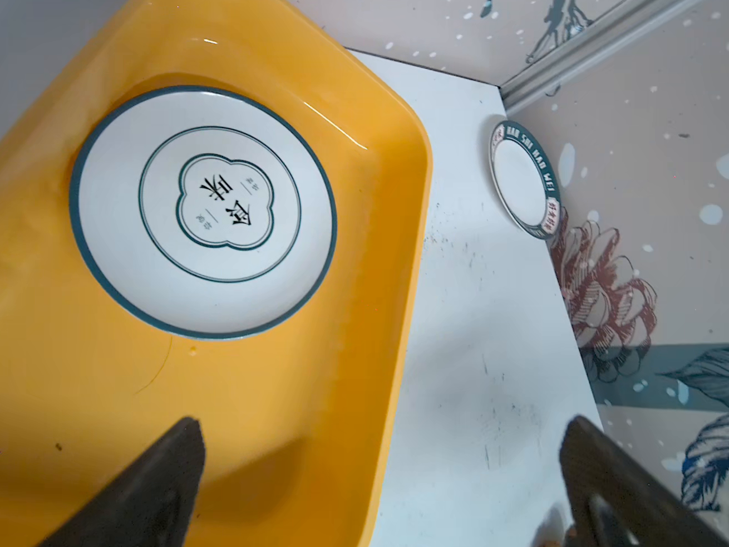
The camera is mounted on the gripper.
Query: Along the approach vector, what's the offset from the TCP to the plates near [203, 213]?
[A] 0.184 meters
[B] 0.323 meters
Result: A
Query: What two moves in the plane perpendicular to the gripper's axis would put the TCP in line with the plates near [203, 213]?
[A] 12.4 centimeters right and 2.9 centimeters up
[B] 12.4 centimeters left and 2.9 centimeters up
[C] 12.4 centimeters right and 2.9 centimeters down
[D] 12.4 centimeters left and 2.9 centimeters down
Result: D
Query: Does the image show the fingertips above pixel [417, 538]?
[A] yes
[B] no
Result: A
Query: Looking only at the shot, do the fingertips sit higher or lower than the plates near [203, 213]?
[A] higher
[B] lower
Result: B
